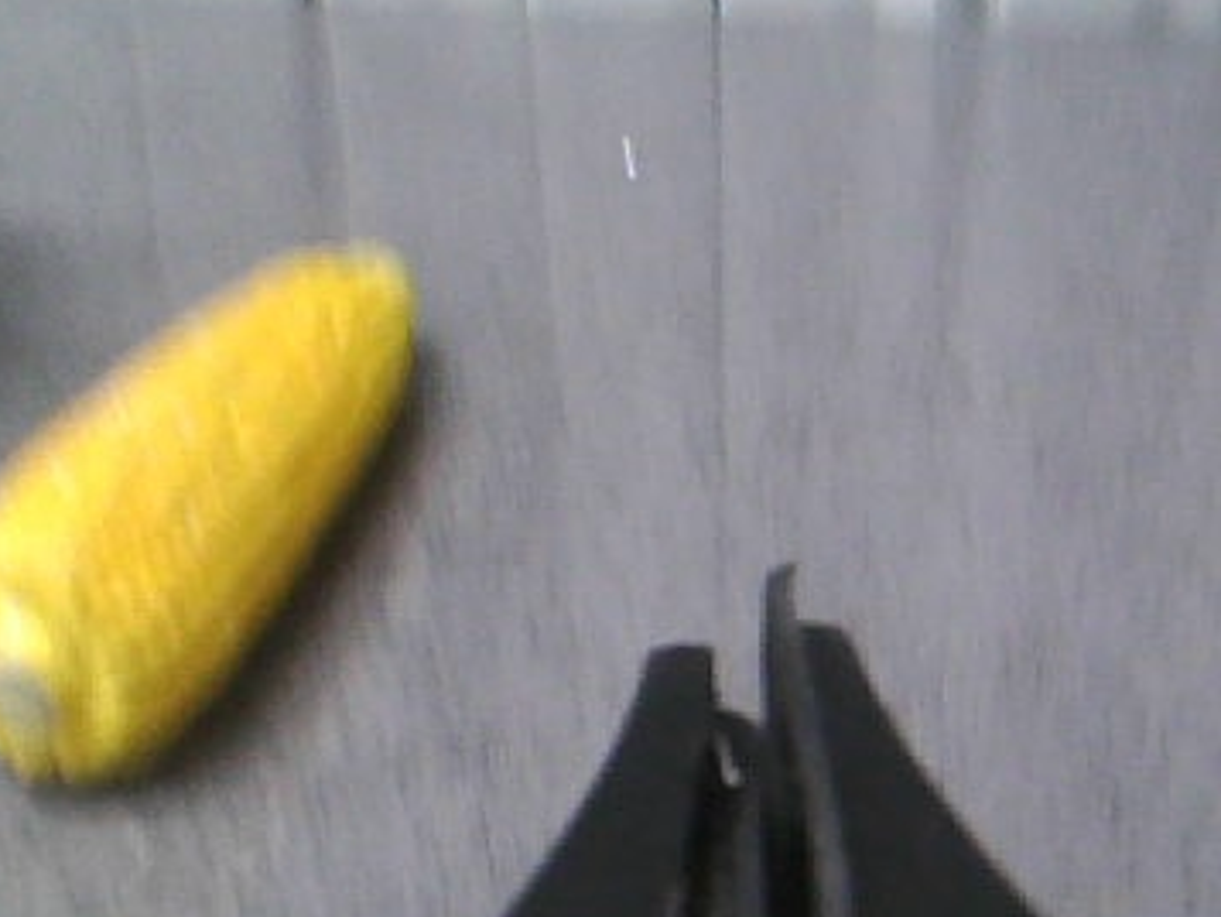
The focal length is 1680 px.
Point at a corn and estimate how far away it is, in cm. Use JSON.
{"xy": [104, 583], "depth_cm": 29.2}
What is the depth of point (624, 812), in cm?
8.9
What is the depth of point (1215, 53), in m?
0.73
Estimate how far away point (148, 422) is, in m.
0.33
